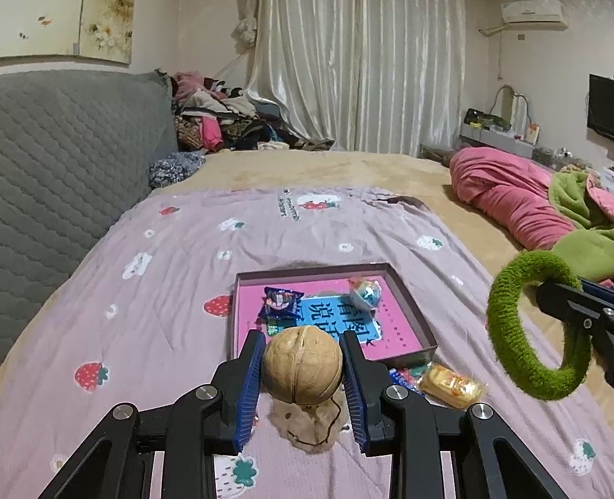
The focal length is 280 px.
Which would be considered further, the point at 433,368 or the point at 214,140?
the point at 214,140

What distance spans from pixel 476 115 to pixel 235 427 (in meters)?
3.540

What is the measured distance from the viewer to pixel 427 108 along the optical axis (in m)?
2.590

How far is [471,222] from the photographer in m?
0.837

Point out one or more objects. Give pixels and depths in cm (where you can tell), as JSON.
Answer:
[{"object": "tan walnut", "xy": [302, 363], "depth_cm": 9.4}, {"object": "shallow box", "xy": [406, 303], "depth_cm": 48.9}, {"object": "yellow wrapped snack", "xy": [450, 384], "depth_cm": 31.8}, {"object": "blue snack packet", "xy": [281, 303], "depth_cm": 46.6}, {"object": "round colourful candy", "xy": [365, 292], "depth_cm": 46.2}, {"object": "ring", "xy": [535, 331]}]

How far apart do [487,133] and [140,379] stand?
322.3 centimetres

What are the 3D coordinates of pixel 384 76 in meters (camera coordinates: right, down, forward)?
(0.752, -1.701, 2.349)

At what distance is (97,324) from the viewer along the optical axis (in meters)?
0.400

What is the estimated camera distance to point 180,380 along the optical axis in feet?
1.127

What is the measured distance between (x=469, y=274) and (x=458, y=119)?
2.930 m

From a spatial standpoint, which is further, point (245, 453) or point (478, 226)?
point (478, 226)

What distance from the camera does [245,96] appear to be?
220.7 centimetres

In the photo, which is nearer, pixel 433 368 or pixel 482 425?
pixel 482 425

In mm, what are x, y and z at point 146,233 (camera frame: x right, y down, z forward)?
(-432, -47, 684)

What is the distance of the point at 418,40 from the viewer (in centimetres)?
217.0

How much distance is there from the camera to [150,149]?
1.143 m

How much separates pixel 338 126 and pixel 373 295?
2.477 metres

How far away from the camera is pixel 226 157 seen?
1.519m
